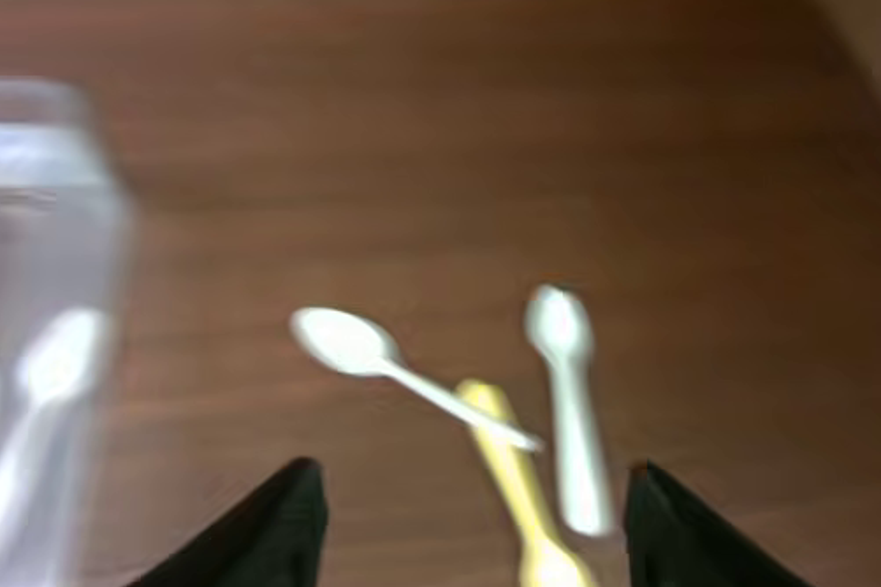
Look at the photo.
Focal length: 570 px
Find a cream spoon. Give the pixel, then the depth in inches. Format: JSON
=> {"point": [519, 489], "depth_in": 13.8}
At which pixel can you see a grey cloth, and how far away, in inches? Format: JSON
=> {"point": null, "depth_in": null}
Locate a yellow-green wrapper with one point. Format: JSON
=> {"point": null}
